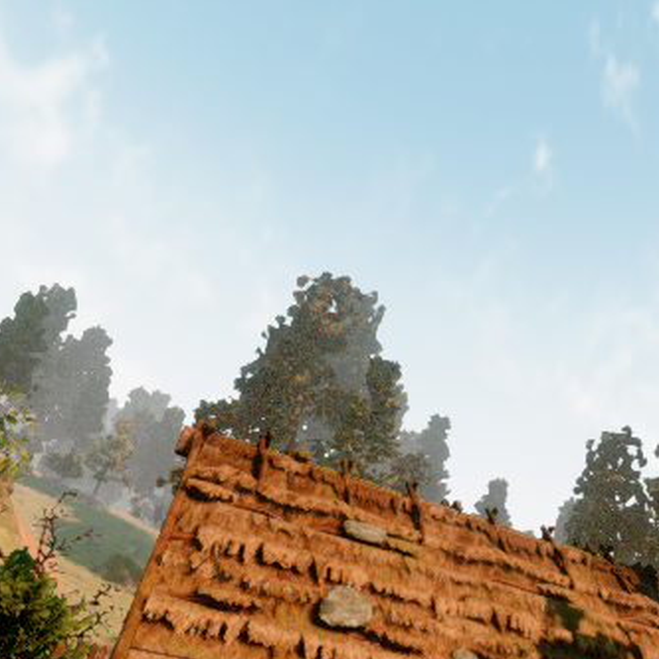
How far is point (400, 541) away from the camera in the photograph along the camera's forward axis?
12882 millimetres

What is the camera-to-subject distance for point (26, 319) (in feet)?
286

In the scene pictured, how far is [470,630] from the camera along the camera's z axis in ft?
36.3

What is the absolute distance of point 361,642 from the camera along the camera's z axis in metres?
10.1

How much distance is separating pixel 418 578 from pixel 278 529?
2945 mm

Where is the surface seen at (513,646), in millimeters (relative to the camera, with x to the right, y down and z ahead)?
(3469, 6018, 11057)

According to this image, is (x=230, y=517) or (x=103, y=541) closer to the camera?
(x=230, y=517)

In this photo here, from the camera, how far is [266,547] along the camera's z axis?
1133cm

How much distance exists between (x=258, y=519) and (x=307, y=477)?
2359mm

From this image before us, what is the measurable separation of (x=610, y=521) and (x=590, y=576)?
2006 inches

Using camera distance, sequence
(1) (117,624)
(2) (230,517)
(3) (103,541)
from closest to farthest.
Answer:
(2) (230,517)
(1) (117,624)
(3) (103,541)

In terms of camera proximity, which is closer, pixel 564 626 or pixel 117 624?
pixel 564 626

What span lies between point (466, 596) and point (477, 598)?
249 millimetres

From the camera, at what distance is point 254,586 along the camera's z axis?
413 inches

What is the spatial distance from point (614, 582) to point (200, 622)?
10882mm

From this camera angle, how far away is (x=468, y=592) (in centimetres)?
1229

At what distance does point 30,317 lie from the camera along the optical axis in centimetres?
8654

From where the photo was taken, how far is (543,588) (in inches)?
521

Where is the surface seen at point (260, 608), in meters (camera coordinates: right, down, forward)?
(-1.04, 4.56, 10.21)

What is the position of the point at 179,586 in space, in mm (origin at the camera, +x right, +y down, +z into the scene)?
(-2238, 4061, 10088)

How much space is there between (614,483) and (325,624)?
57.5 metres

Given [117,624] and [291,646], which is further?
[117,624]

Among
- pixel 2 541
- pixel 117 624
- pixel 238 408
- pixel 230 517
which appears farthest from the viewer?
pixel 238 408
